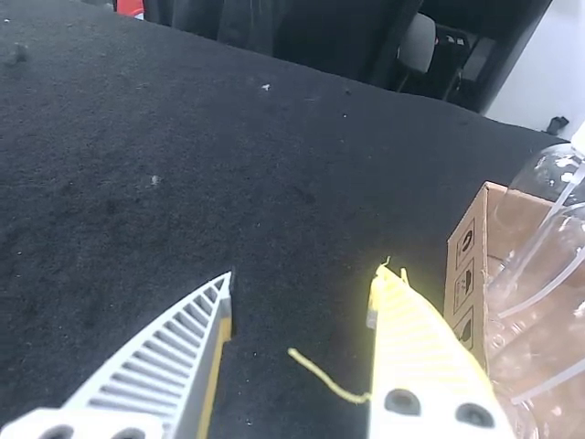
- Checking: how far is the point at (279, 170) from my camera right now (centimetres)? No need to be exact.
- About 32 centimetres.
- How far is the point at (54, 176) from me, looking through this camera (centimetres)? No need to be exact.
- About 29 centimetres.
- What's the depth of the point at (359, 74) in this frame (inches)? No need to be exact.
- About 22 inches.
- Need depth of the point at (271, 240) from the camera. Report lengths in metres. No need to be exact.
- About 0.27 metres.
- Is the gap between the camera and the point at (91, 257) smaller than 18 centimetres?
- No.
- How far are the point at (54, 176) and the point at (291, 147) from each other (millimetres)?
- About 176 millimetres.
